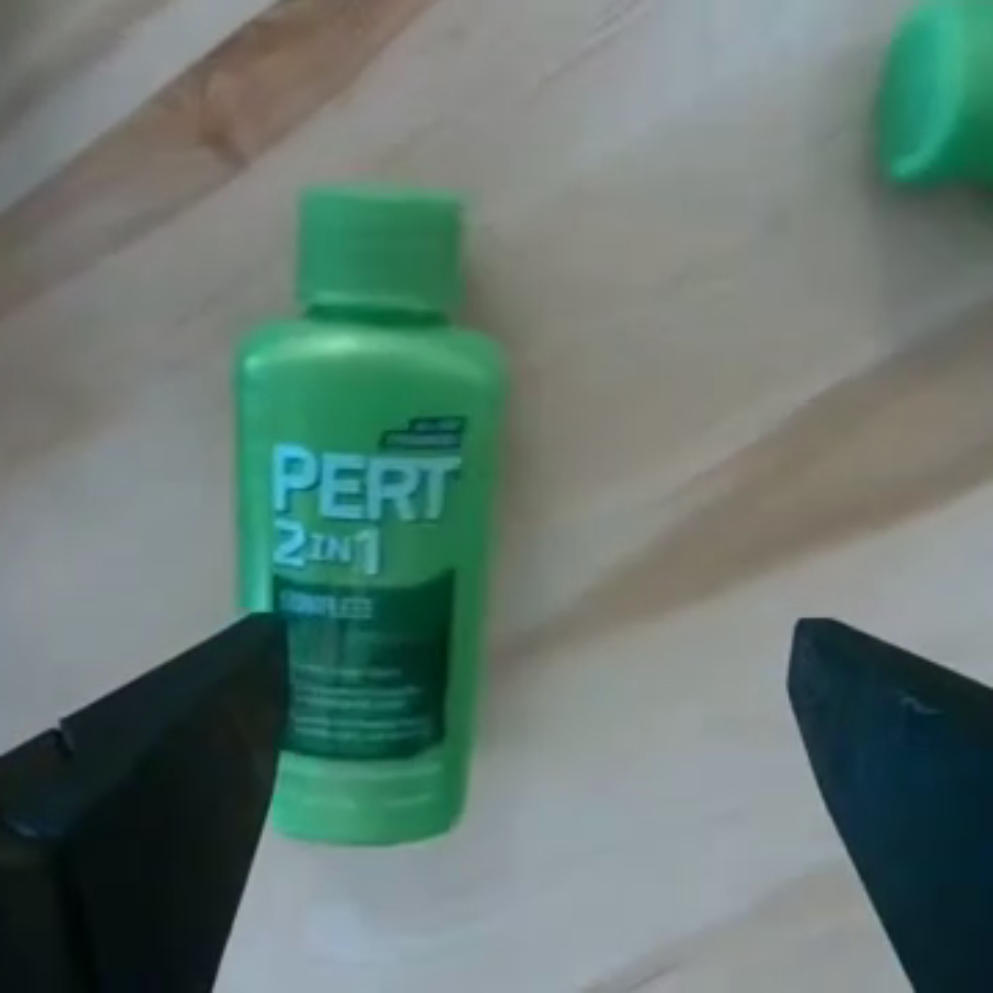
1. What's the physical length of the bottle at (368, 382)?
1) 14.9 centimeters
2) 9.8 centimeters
2) 9.8 centimeters
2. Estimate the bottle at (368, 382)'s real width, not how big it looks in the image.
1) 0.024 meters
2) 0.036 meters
2) 0.036 meters
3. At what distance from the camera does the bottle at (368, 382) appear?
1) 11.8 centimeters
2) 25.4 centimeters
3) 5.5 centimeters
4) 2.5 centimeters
1) 11.8 centimeters
